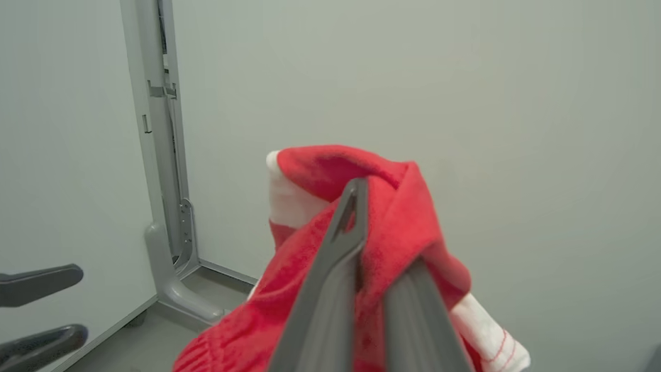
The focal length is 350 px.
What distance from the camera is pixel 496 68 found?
0.47m

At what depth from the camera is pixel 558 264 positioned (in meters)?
0.54

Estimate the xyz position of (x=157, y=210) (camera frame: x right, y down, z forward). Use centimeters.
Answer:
(-34.6, 4.9, 72.7)

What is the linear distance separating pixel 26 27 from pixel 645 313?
98.0 centimetres

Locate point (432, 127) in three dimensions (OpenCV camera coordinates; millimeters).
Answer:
(165, -94, 549)

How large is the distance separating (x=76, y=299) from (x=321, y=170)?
0.68 m

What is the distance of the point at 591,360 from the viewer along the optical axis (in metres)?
0.57

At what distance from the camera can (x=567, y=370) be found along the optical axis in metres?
0.60

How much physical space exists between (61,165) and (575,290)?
82.9cm

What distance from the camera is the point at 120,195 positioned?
644 millimetres

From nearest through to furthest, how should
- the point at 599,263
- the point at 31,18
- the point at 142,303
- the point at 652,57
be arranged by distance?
the point at 652,57, the point at 31,18, the point at 599,263, the point at 142,303

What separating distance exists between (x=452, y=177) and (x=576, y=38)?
261 mm

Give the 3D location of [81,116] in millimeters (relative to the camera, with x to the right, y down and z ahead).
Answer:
(-383, -106, 547)

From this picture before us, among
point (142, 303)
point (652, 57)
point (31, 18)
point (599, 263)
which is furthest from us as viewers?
point (142, 303)

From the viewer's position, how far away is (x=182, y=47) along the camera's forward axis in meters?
0.68

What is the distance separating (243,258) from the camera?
0.84 m

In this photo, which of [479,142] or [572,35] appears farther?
[479,142]

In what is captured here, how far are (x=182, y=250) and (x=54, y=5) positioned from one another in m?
0.57

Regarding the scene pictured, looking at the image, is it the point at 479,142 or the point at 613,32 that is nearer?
the point at 613,32

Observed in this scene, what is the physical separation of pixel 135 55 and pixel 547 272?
781mm

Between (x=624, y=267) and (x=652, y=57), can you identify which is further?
(x=624, y=267)

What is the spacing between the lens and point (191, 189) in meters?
0.83

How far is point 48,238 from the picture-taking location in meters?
0.55
